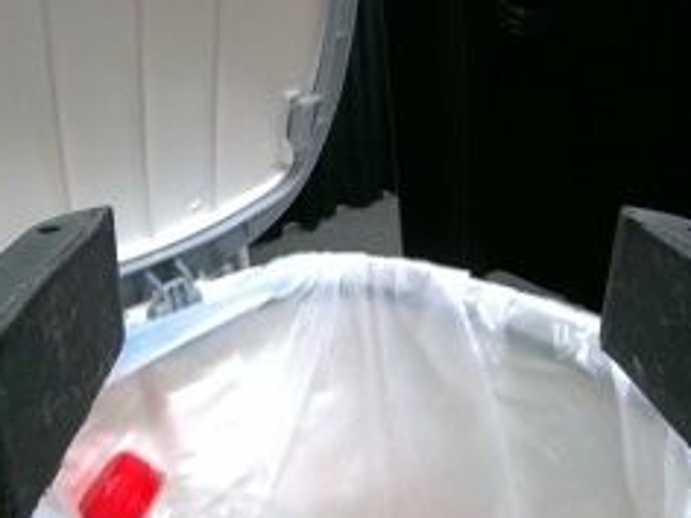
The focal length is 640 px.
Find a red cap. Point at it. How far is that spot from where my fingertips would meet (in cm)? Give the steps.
Where the fingertips would meet: at (356, 250), depth ≈ 11.4 cm
Red cap: at (121, 498), depth ≈ 23.3 cm
Ahead = object depth - fingertip depth = 23.3 - 11.4 = 11.9 cm
Right of the fingertips ≈ -7.6 cm
Down from the fingertips ≈ 10.0 cm
Straight-line distance = sqrt(ahead^2 + right^2 + down^2) = sqrt(11.9^2 + (-7.6)^2 + 10.0^2) = 17.3 cm
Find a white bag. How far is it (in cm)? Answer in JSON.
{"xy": [443, 384], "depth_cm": 27.8}
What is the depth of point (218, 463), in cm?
27.6
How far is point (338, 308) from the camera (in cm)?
29.3
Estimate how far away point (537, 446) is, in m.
0.259
